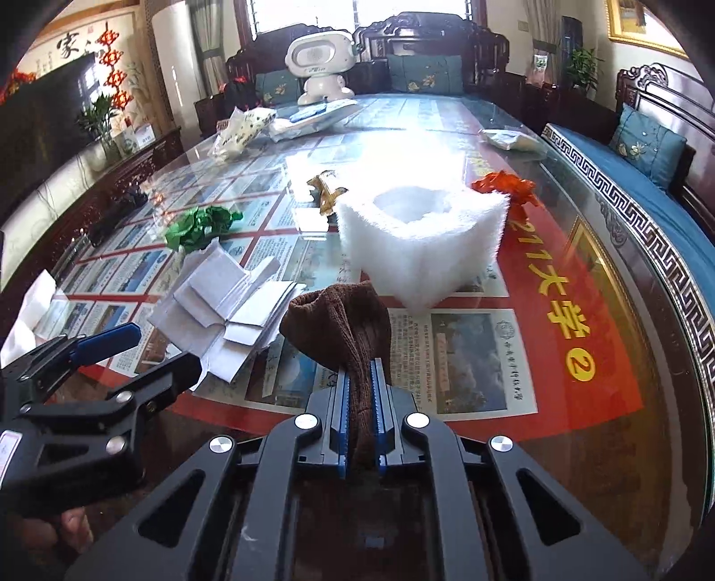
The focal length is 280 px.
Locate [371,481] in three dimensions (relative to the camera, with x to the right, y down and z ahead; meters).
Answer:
(0.007, 0.083, 0.107)

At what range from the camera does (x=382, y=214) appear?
153 mm

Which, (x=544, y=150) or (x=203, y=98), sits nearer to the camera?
(x=544, y=150)

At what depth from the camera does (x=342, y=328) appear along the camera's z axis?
0.117m

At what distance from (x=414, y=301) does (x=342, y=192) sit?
0.118 metres

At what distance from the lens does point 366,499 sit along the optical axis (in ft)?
0.331

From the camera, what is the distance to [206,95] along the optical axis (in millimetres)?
1635

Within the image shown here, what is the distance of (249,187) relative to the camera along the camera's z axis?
0.323m

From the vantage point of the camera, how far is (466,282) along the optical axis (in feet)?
0.559

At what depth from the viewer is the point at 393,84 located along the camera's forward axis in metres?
1.432

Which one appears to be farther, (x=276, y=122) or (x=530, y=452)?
(x=276, y=122)

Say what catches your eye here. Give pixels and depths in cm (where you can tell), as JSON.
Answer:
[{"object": "box", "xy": [224, 309], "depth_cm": 16.3}, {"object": "brown knitted sock", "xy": [344, 322], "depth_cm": 11.9}, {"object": "blue-cushioned bench", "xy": [648, 210]}, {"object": "white foam block", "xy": [420, 237], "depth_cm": 13.3}]

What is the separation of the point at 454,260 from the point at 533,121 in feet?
5.131

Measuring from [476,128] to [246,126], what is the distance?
1.548 ft

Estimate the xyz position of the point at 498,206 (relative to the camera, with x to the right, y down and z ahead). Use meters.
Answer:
(0.087, -0.057, 0.143)

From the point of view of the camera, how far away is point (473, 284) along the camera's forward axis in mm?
176

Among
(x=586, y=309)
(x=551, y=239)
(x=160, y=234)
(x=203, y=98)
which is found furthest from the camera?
(x=203, y=98)

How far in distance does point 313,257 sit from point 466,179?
0.211 meters
